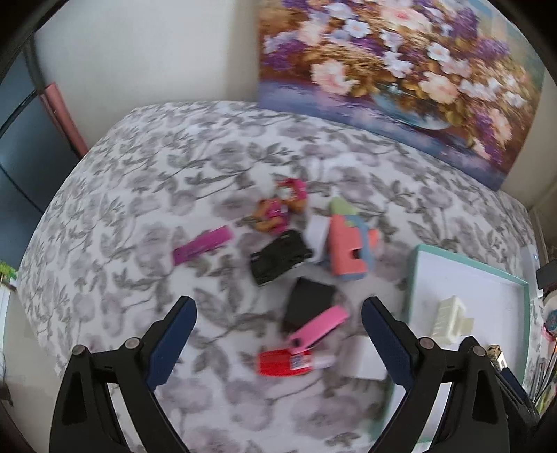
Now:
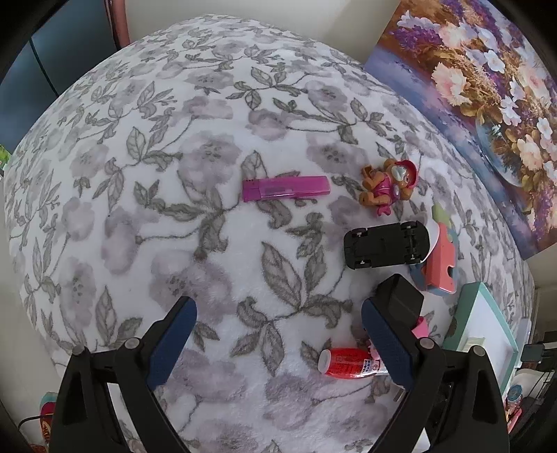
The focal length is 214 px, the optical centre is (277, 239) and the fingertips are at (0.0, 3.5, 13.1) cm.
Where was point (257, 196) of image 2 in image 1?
[183, 258]
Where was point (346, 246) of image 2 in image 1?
[251, 271]
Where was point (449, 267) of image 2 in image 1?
[354, 250]
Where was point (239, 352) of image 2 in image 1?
[198, 369]
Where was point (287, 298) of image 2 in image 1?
[219, 322]
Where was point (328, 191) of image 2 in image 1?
[231, 235]
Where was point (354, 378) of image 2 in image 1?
[295, 374]
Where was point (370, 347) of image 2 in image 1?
[300, 345]
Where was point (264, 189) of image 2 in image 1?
[186, 252]
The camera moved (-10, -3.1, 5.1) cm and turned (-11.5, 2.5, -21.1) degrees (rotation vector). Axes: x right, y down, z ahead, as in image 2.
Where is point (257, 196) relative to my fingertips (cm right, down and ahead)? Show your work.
Same point in image 1: (183, 258)
Lens distortion: too large to triangulate
Depth ≈ 18.0 cm
Right of the camera = (x - centre x) × depth / focal length = (257 - 277) × 18.0 / 214 = -1.7 cm
Down from the camera = (y - centre y) × depth / focal length = (196 - 239) × 18.0 / 214 = -3.6 cm
From the fingertips = (right, down, depth) - fingertips = (-1.7, -3.6, 18.0) - (0.0, 3.5, 13.1) = (-1.7, -7.1, 4.9) cm
Is that point where the fingertips would close? no
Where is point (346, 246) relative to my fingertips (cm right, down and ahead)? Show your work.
Same point in image 1: (251, 271)
Lens distortion: small
Without the rotation = (251, 271) rotated by (11.5, -2.5, 21.1) degrees = (240, 216)
Disparity in x = 240 - 346 = -106 px
Pixels from centre = 240 - 277 = -37 px
Depth = (focal length × move right - pixels from centre × move ahead) / disparity = (214 × (-10) - (-37) × 5.1) / (-106) = (-2140 - (-188.7)) / (-106) = -1951.3 / (-106) = 18.4 cm
Right of the camera ≈ 6.2 cm
Down from the camera ≈ 0.7 cm
From the fingertips = (right, down, depth) - fingertips = (6.2, 0.7, 18.4) - (0.0, 3.5, 13.1) = (6.2, -2.8, 5.3) cm
Is that point where the fingertips would close? no
